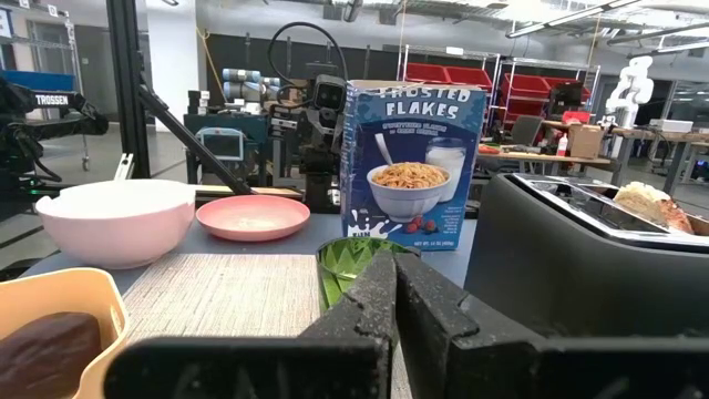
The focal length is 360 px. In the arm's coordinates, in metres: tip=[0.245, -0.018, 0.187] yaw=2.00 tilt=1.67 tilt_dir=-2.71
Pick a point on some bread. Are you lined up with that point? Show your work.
Bread: at (640, 198)
Going straight down, the gripper lands: below the picture
Gap right in the picture ≈ 0.201 m
Gap up in the picture ≈ 0.155 m
Picture right, in the arm's axes = (cos(yaw), sin(yaw)) = (cos(2.00), sin(2.00)) = (-0.416, 0.909)
Picture up, in the arm's axes = (-sin(yaw), cos(yaw)) = (-0.909, -0.416)
Move = gap right × picture right + gap up × picture up = 0.201 × (-0.416, 0.909) + 0.155 × (-0.909, -0.416) = (-0.225, 0.118) m
Target = tip + move = (0.245, -0.018) + (-0.225, 0.118) = (0.020, 0.100) m
Length of the move = √((-0.225)² + 0.118²) = 0.254 m
Lined up (within 0.02 m)? 0.254 ≥ 0.02, so no
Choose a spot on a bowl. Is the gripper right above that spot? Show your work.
Bowl: at (116, 222)
Going straight down, the gripper lands: below the picture
Gap right in the picture ≈ -0.281 m
Gap up in the picture ≈ 0.290 m
Picture right, in the arm's axes = (cos(yaw), sin(yaw)) = (cos(2.00), sin(2.00)) = (-0.416, 0.909)
Picture up, in the arm's axes = (-sin(yaw), cos(yaw)) = (-0.909, -0.416)
Move = gap right × picture right + gap up × picture up = -0.281 × (-0.416, 0.909) + 0.290 × (-0.909, -0.416) = (-0.147, -0.376) m
Target = tip + move = (0.245, -0.018) + (-0.147, -0.376) = (0.098, -0.394) m
Length of the move = √((-0.147)² + (-0.376)²) = 0.404 m
Lined up (within 0.02 m)? 0.404 ≥ 0.02, so no
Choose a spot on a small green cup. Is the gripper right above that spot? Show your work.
Small green cup: at (346, 254)
Going straight down, the gripper lands: below the picture
Gap right in the picture ≈ -0.014 m
Gap up in the picture ≈ 0.229 m
Picture right, in the arm's axes = (cos(yaw), sin(yaw)) = (cos(2.00), sin(2.00)) = (-0.416, 0.909)
Picture up, in the arm's axes = (-sin(yaw), cos(yaw)) = (-0.909, -0.416)
Move = gap right × picture right + gap up × picture up = -0.014 × (-0.416, 0.909) + 0.229 × (-0.909, -0.416) = (-0.202, -0.108) m
Target = tip + move = (0.245, -0.018) + (-0.202, -0.108) = (0.043, -0.126) m
Length of the move = √((-0.202)² + (-0.108)²) = 0.229 m
Lined up (within 0.02 m)? 0.229 ≥ 0.02, so no
